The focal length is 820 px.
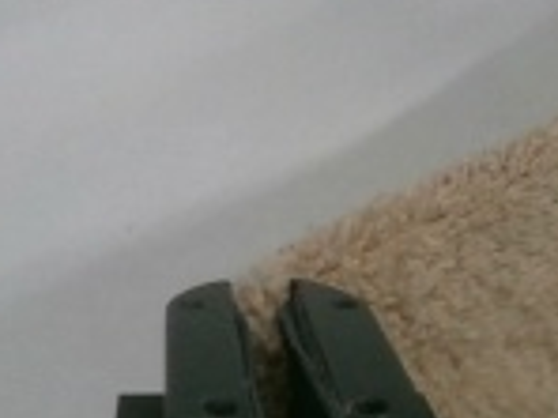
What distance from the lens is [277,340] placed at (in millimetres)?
102

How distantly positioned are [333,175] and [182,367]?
0.327 ft

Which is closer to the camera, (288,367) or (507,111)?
(288,367)

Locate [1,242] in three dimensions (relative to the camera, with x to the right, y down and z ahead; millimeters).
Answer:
(-50, 6, 143)

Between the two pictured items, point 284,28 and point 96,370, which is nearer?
point 96,370

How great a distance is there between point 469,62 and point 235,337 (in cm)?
14.4

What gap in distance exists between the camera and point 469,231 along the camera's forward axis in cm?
14.1

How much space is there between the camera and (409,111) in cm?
20.0

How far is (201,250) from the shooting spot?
0.157m

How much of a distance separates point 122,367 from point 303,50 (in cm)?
9.4

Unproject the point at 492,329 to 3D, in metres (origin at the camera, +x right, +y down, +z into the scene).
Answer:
(0.035, 0.020, 0.141)

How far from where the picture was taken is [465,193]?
143 millimetres

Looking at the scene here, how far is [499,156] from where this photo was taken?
5.91 inches

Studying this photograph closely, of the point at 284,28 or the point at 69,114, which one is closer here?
the point at 69,114

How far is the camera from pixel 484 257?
0.465ft

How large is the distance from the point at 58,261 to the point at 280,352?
0.061m

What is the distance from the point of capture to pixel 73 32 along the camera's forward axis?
0.579 ft

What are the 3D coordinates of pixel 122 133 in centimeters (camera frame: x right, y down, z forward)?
(-3.2, -1.5, 16.6)

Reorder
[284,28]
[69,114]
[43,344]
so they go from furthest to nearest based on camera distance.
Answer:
[284,28], [69,114], [43,344]

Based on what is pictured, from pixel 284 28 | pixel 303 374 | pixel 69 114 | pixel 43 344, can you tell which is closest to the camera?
pixel 303 374

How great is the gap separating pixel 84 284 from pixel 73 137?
3.3 cm

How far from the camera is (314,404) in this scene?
8.4 centimetres
